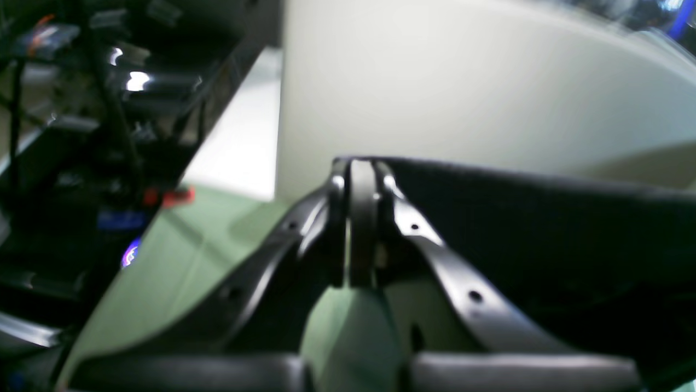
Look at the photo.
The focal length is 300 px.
How far into the scene is the point at (505,116), counting from the camera? Roughly is fine. Answer: The point at (505,116) is at a depth of 46 cm.
camera to the point at (218,212) distance pls
Roughly is fine. Answer: The camera is separated from the point at (218,212) by 61 cm.
Find which of the point at (359,73) and the point at (183,209) lies farther from the camera. Answer: In terms of distance to the camera, between the point at (359,73) and the point at (183,209) the larger belongs to the point at (183,209).
camera to the point at (537,127) distance pls
Roughly is fine. Answer: The point at (537,127) sits 47 cm from the camera.
Compared to the point at (570,81), how much farther from the lens is the point at (219,74)? Roughly is fine. Answer: The point at (219,74) is more remote from the camera than the point at (570,81) by 43 cm.
